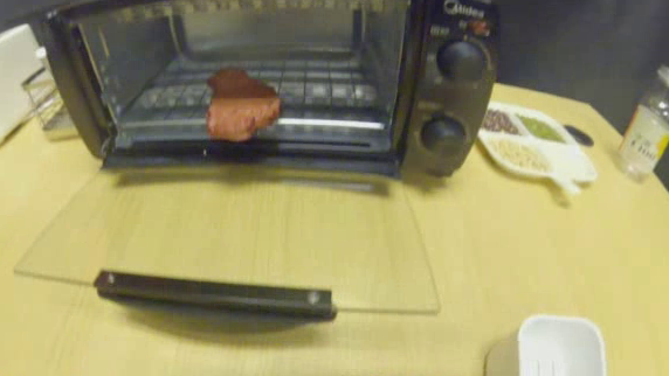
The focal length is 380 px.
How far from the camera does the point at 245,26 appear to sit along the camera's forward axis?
0.462m

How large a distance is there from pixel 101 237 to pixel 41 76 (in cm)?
26.9

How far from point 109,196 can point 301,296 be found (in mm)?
239

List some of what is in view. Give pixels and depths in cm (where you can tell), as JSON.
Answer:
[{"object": "small bottle", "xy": [648, 127]}, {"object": "dark handle", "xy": [215, 294], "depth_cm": 18.4}, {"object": "black toaster oven", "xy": [449, 92], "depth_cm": 27.6}]

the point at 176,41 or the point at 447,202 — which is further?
the point at 176,41

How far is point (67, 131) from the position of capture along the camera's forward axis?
1.232 ft

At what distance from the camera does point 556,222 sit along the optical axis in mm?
327

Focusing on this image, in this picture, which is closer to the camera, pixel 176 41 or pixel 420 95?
pixel 420 95

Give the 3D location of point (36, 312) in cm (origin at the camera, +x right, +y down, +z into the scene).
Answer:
(-22.1, 10.2, 20.2)

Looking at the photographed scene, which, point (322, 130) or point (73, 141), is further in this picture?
point (73, 141)

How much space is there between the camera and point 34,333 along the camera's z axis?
18.8cm

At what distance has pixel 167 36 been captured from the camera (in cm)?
42.1

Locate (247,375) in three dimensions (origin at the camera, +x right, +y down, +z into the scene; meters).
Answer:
(-0.047, 0.124, 0.189)

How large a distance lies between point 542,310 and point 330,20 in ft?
1.460

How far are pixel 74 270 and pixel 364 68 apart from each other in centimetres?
40.5

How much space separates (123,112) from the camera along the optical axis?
1.063 ft

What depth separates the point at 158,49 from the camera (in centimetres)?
39.4

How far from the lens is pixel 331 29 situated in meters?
0.470
